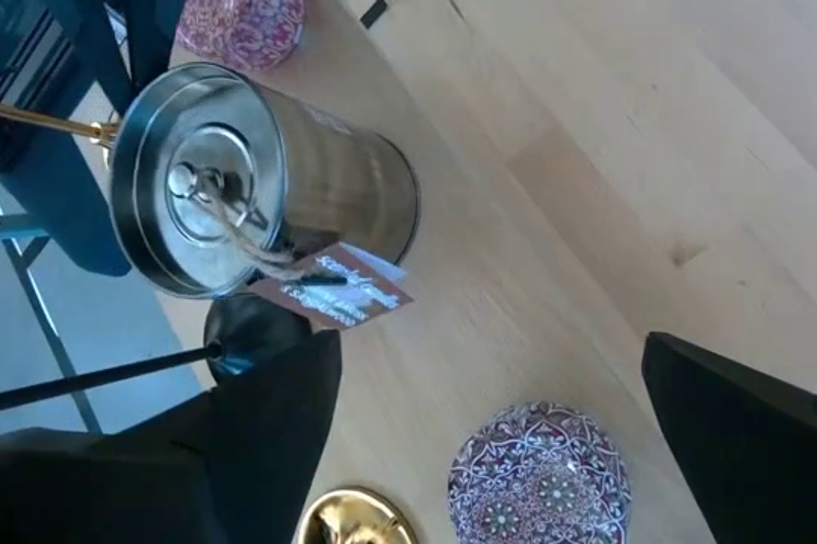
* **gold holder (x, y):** (348,519)
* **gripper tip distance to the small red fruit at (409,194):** Not in the image
